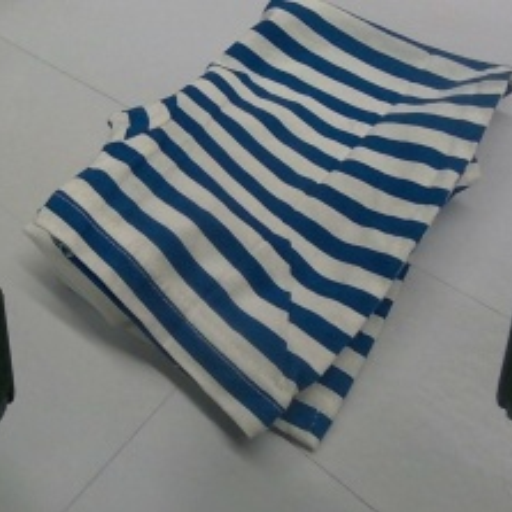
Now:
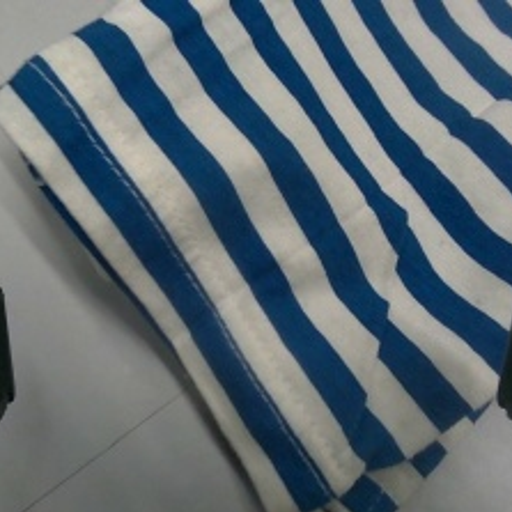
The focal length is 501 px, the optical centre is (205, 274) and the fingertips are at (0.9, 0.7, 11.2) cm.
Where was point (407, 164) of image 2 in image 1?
[285, 215]
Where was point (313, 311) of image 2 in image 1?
[245, 305]
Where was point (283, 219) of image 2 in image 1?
[215, 256]
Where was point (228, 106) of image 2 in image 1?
[169, 200]
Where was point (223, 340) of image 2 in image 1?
[194, 335]
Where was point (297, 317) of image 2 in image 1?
[236, 311]
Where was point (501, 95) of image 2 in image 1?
[331, 169]
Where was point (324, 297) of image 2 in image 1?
[250, 297]
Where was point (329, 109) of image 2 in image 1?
[230, 193]
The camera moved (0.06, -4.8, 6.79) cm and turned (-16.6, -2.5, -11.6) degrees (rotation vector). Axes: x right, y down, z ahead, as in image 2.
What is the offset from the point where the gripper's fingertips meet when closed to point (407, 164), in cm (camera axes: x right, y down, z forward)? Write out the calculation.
Match in image 1: (285, 215)
Lens distortion: small
Without the rotation = (285, 215) rotated by (16.6, 2.5, 11.6) degrees = (341, 80)
Disparity in y = 80 − 164 = -84 px
Pixels from centre = 80 − 274 = -194 px
Depth = (focal length × move down − pixels from centre × move ahead) ÷ disparity = (501 × (-4.8) − (-194) × 6.79) ÷ (-84) = (-2404.8 − (-1317.26)) ÷ (-84) = -1087.54 ÷ (-84) = 12.9 cm
Right of the camera = (x − centre x) × depth ÷ focal length = (407 − 205) × 12.9 ÷ 501 = 5.2 cm
Down from the camera = (y − centre y) × depth ÷ focal length = (164 − 274) × 12.9 ÷ 501 = -2.8 cm
From the fingertips = (right, down, depth) − fingertips = (5.2, -2.8, 12.9) − (0.9, 0.7, 11.2) = (4.3, -3.5, 1.7) cm
Between the fingers? no
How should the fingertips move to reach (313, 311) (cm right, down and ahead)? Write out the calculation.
Match in image 1: (245, 305)
Lens distortion: small
Without the rotation = (245, 305) rotated by (16.6, 2.5, 11.6) degrees = (276, 169)
Disparity in y = 169 − 311 = -142 px
Pixels from centre = 169 − 274 = -105 px
Depth = (focal length × move down − pixels from centre × move ahead) ÷ disparity = (501 × (-4.8) − (-105) × 6.79) ÷ (-142) = (-2404.8 − (-712.95)) ÷ (-142) = -1691.85 ÷ (-142) = 11.9 cm
Right of the camera = (x − centre x) × depth ÷ focal length = (313 − 205) × 11.9 ÷ 501 = 2.6 cm
Down from the camera = (y − centre y) × depth ÷ focal length = (311 − 274) × 11.9 ÷ 501 = 0.9 cm
From the fingertips = (right, down, depth) − fingertips = (2.6, 0.9, 11.9) − (0.9, 0.7, 11.2) = (1.7, 0.2, 0.7) cm
Between the fingers? maybe
